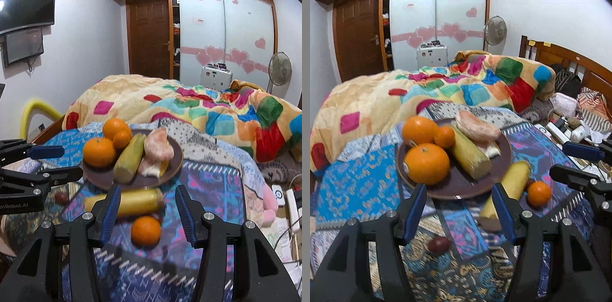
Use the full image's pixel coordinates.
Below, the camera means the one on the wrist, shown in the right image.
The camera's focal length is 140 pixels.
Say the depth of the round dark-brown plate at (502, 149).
Maybe 24cm.
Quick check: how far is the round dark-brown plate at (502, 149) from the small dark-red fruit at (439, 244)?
The distance is about 18cm.
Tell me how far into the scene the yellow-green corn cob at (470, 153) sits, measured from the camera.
Somewhere near 20cm.
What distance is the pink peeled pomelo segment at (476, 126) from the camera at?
About 23cm.
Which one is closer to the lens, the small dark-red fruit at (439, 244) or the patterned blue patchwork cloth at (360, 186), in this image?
The small dark-red fruit sits closer.
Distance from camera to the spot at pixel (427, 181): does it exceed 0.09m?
Yes
